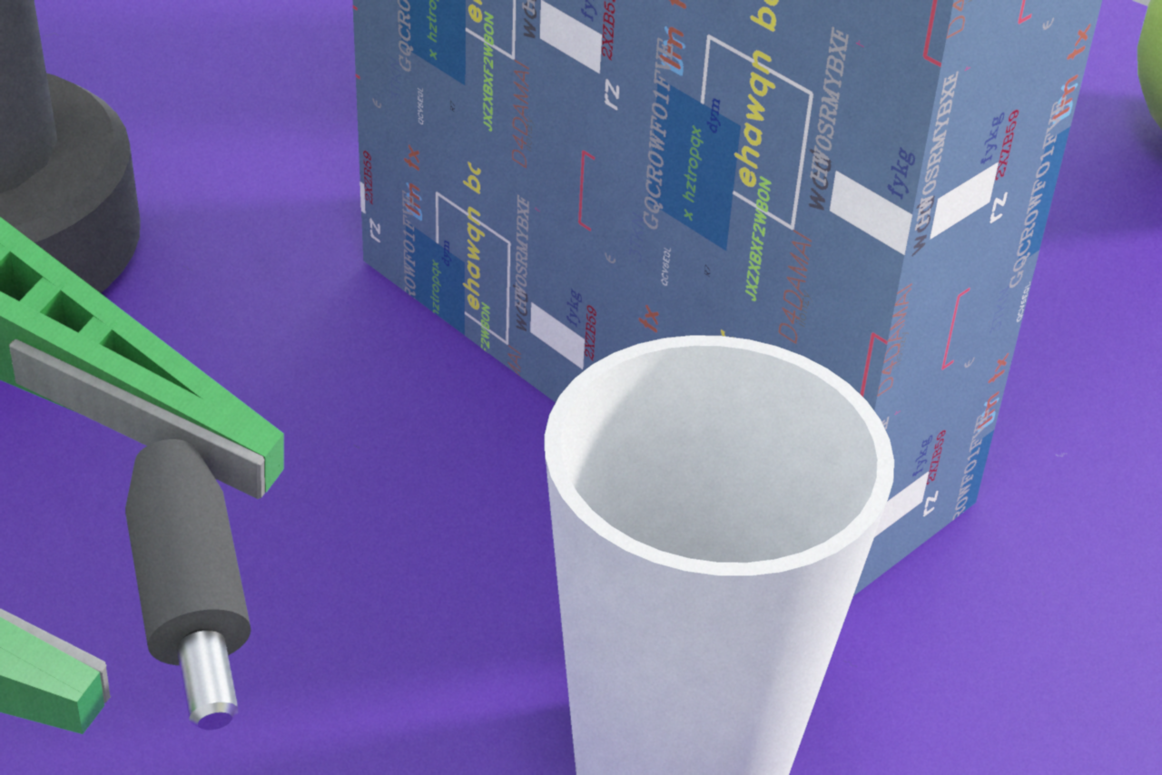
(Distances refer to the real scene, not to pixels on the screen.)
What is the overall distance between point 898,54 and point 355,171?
257 mm

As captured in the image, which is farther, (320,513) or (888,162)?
(320,513)

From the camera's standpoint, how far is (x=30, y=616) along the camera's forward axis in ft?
1.47

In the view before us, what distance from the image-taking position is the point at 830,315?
1.356 ft

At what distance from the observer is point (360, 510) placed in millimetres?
478

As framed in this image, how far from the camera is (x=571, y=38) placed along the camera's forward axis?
17.19 inches

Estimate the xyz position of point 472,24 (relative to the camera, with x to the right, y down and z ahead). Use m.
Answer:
(-0.026, -0.088, 0.462)

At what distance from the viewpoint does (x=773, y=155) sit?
0.40 meters

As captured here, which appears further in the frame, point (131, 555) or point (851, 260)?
point (131, 555)

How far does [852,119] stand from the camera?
0.38m

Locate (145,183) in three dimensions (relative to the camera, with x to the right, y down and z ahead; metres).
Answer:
(-0.132, -0.062, 0.578)

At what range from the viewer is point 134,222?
54.5cm

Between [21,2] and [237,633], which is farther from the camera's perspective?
[21,2]

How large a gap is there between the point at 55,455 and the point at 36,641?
0.937ft

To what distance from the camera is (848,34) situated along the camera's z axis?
37.3cm

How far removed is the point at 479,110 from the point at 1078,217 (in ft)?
0.69

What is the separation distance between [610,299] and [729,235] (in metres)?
0.05
